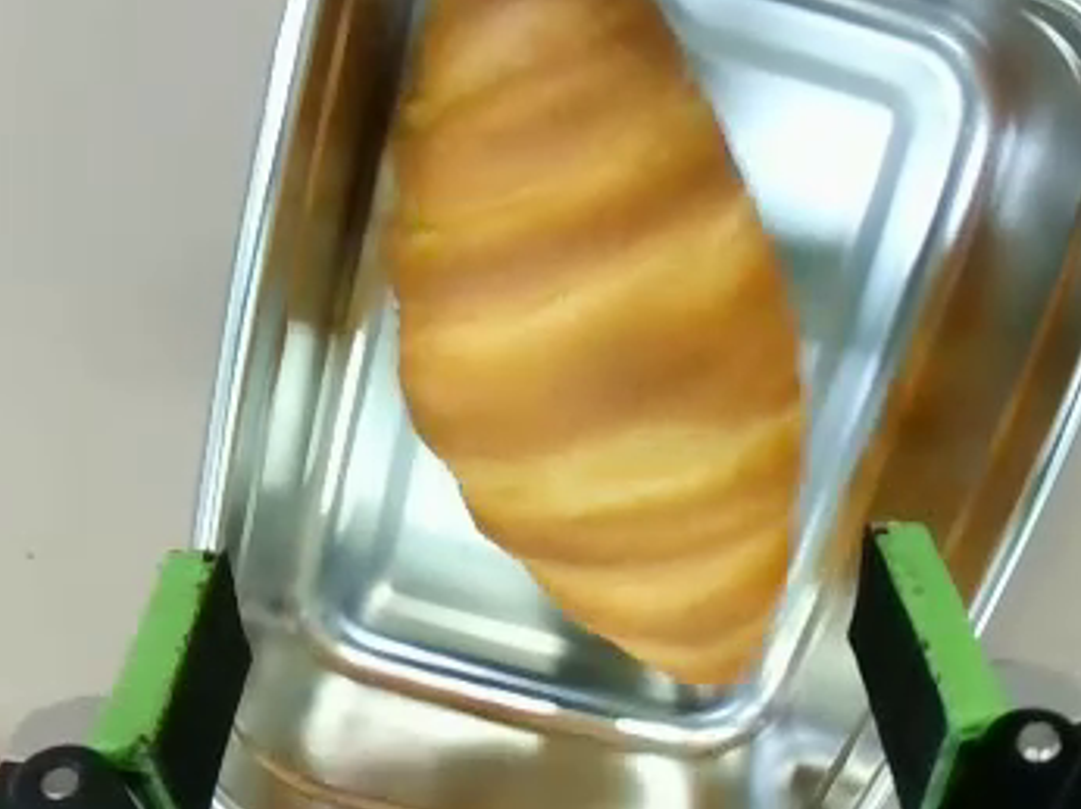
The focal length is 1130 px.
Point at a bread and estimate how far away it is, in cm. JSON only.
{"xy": [585, 326], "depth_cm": 16.6}
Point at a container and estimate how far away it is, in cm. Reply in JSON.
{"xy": [1035, 392], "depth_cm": 16.4}
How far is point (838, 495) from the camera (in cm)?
21.7
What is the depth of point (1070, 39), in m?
0.147
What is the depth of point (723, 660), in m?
0.187
